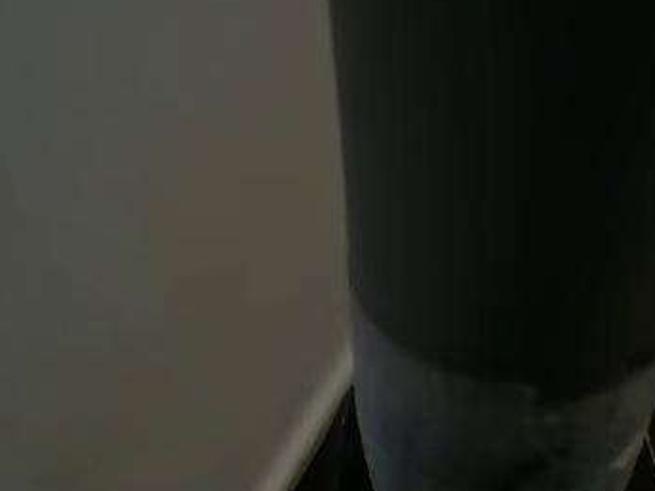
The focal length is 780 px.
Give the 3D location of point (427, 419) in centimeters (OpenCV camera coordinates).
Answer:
(0.7, 1.3, 5.6)

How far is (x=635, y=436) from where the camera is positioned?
57 mm

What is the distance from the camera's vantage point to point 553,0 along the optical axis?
47 millimetres

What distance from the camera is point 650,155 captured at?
0.05m

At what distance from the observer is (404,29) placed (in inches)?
1.97

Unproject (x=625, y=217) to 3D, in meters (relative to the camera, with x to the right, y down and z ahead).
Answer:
(0.020, -0.002, 0.050)

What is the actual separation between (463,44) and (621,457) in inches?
1.31

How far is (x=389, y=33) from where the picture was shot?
0.165 feet

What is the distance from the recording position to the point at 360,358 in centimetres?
5.9

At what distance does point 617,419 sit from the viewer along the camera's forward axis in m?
0.05

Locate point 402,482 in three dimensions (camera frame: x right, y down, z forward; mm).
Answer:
(6, 19, 61)

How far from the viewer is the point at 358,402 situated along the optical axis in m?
0.06

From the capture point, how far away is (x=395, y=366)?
0.06 meters
